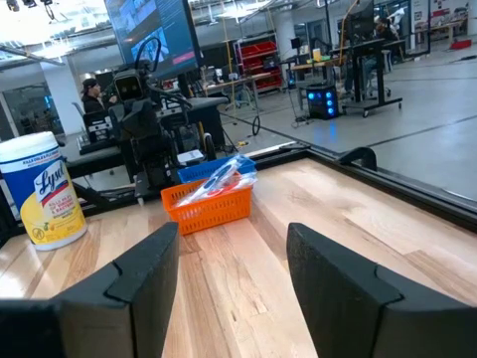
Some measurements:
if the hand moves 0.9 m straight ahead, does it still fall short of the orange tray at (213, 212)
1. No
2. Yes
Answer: 1
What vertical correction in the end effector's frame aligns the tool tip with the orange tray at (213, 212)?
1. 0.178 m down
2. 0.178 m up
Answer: 1
